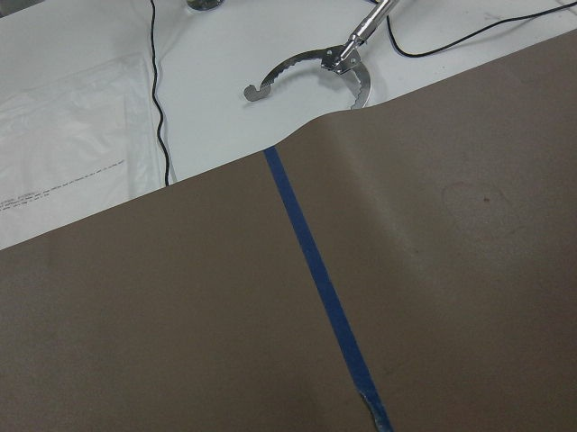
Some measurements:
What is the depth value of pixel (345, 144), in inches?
12.8 in
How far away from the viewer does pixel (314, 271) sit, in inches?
10.9 in
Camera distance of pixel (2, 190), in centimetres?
54.0 cm
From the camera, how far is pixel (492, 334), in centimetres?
23.4 cm
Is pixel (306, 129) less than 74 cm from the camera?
yep
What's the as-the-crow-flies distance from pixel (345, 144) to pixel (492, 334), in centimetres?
16.8 cm
